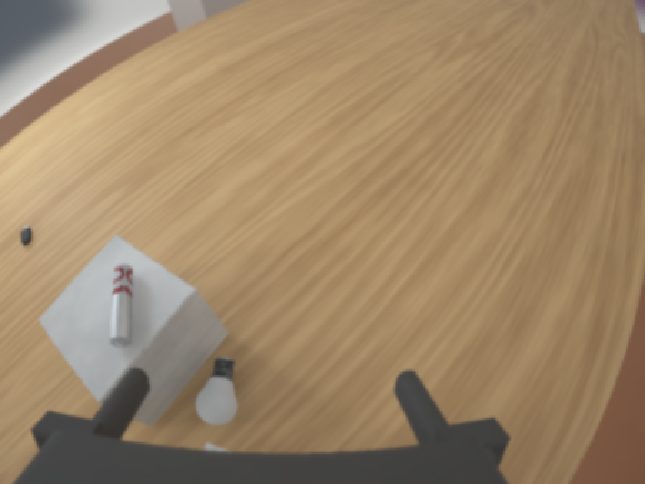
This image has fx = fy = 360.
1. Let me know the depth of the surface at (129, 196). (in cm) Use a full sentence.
Seen from the camera, the surface at (129, 196) lies at a depth of 30.0 cm.
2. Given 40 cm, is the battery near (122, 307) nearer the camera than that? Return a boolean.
true
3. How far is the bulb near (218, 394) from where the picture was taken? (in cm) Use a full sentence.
Looking through the camera, the bulb near (218, 394) is about 16.2 cm away.
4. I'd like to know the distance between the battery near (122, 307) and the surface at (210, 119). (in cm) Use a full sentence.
The segment joining the battery near (122, 307) and the surface at (210, 119) has a length of 27.1 cm.
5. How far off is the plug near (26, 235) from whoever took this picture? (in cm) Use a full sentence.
Measured from the camera, the plug near (26, 235) is 27.8 cm away.
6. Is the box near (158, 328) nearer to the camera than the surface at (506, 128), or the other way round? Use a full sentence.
For the surface at (506, 128) versus the box near (158, 328), closer to the camera is the box near (158, 328).
